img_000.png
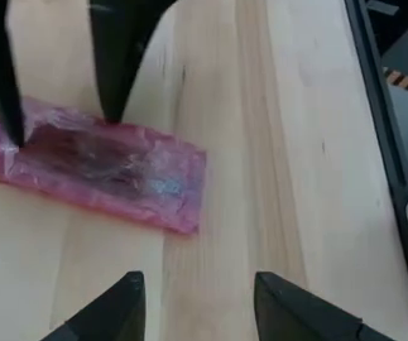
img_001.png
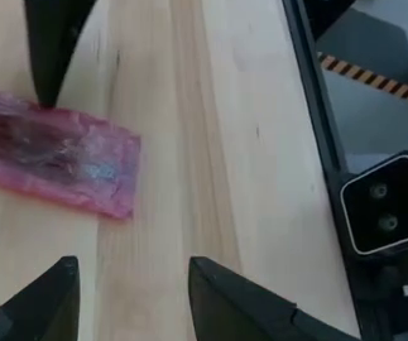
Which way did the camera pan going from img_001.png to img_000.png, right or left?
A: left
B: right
A
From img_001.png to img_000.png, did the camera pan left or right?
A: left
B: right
A
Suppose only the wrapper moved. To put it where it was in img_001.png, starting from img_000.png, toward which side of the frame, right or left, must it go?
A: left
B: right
A
